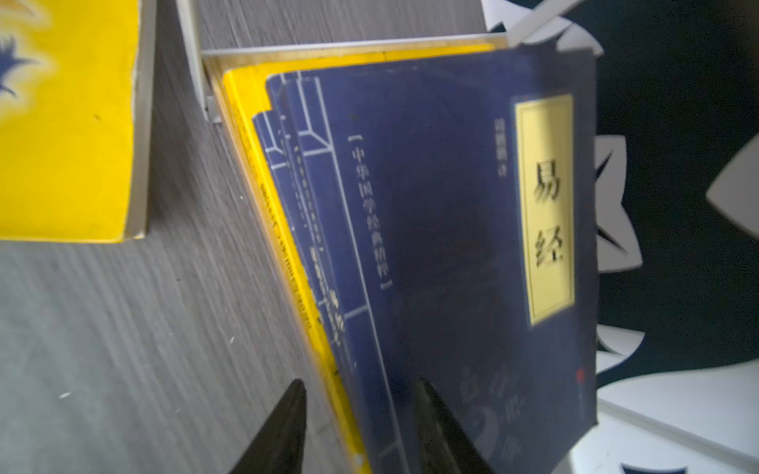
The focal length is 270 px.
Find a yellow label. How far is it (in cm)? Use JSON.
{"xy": [544, 115], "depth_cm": 11.1}
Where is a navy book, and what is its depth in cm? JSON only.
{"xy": [441, 152], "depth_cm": 9.9}
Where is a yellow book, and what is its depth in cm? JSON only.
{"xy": [75, 51], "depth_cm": 10.1}
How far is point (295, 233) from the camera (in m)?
0.098
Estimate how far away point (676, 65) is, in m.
0.187
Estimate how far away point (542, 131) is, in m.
0.112
